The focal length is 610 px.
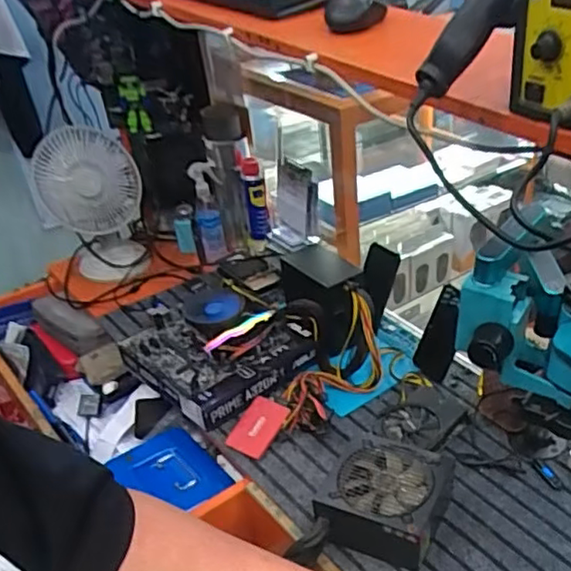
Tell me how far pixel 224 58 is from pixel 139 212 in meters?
0.45

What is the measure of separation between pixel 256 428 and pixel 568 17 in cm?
69.2

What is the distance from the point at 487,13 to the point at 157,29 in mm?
877

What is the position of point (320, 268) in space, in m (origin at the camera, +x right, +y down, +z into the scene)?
(0.071, -0.020, 1.166)

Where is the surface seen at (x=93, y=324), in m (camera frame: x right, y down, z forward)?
(-0.410, 0.104, 1.419)

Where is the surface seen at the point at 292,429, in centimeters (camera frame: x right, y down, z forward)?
(1.3, 24.3, 99.0)

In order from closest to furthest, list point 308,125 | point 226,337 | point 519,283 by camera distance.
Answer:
point 519,283, point 226,337, point 308,125

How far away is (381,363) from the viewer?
1.07 metres

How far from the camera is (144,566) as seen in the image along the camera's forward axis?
0.35 m

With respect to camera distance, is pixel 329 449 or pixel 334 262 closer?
pixel 329 449

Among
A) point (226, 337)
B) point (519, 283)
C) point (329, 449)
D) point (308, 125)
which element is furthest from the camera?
point (308, 125)

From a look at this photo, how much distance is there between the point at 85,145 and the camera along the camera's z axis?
1513 mm

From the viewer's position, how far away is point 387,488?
773 mm

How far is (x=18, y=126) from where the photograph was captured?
1927 mm

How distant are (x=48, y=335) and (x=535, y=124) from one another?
3.979 ft

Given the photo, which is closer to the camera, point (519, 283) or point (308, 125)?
point (519, 283)

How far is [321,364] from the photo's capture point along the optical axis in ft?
3.68

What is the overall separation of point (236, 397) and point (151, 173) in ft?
2.27

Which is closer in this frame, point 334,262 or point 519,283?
point 519,283

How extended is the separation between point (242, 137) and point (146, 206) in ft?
1.04

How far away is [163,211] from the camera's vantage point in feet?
5.29

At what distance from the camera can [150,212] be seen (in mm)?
1642

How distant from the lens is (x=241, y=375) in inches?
41.31
